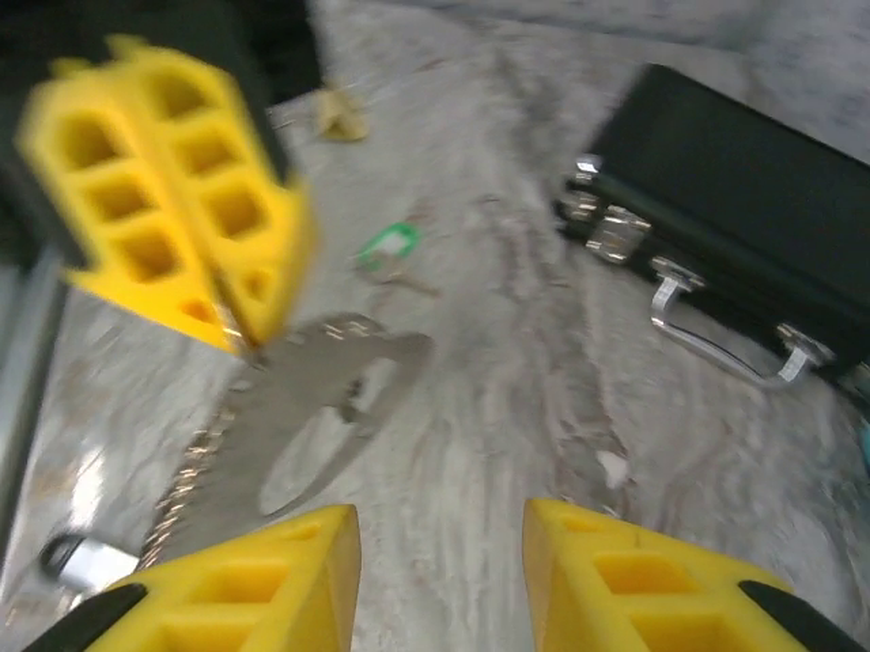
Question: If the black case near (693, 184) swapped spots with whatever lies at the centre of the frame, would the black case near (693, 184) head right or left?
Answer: Left

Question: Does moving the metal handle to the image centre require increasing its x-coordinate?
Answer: No

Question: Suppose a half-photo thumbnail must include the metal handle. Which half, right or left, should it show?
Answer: Right

